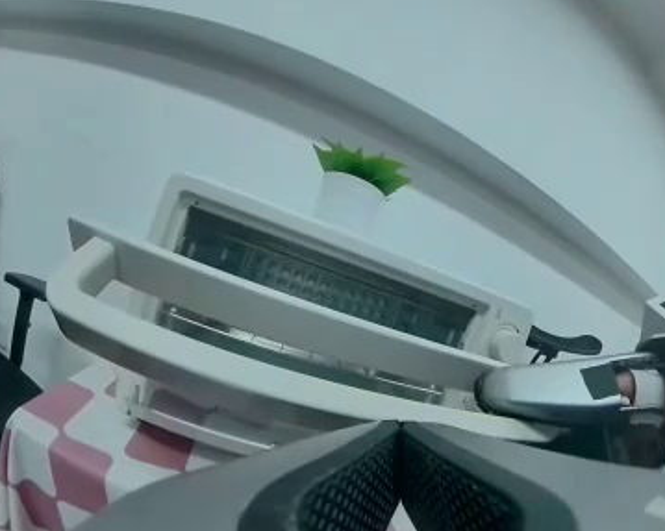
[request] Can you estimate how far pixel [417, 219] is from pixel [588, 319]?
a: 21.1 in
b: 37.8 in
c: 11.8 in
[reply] b
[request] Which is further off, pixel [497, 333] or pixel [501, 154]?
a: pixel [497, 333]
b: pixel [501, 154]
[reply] b
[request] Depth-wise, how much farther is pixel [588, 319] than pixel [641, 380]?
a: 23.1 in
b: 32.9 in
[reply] b
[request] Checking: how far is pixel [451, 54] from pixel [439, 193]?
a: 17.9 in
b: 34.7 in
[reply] a
